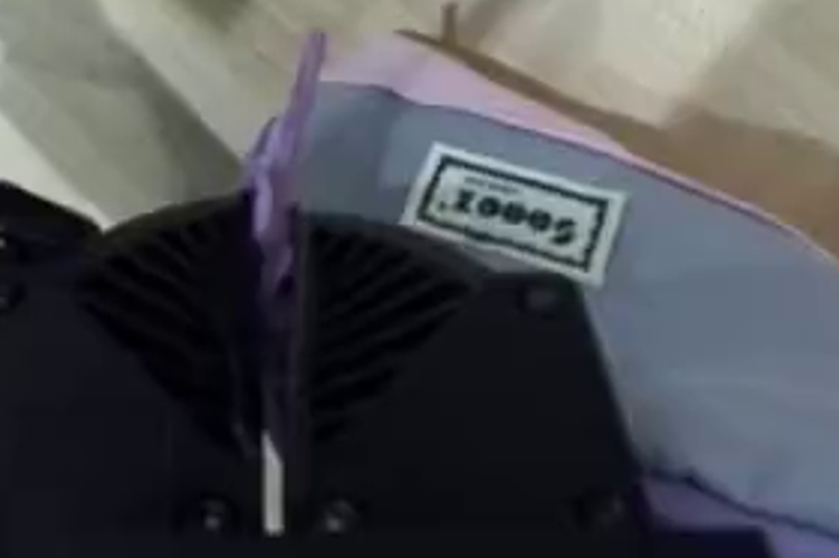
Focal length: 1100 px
Measure longest side of the white label at <519, 214>. Roughly is fine. Reply in plain English.

That's around 4 centimetres.

